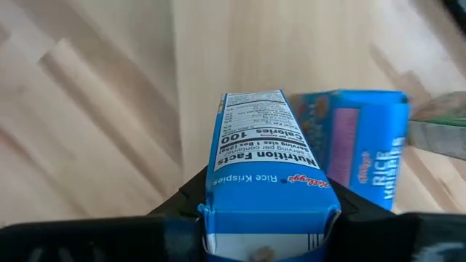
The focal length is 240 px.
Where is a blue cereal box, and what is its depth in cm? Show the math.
Pixel: (266, 160)
Edges: (207, 176), (325, 176)
Size in pixels = 325 - 207 = 118 px
Real size ~ 3.7 cm
Depth = focal length * real size / size in pixels = 240 * 3.7 / 118 = 7.5 cm
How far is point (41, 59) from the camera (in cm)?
28.1
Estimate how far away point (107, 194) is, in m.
0.303
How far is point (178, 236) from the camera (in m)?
0.046
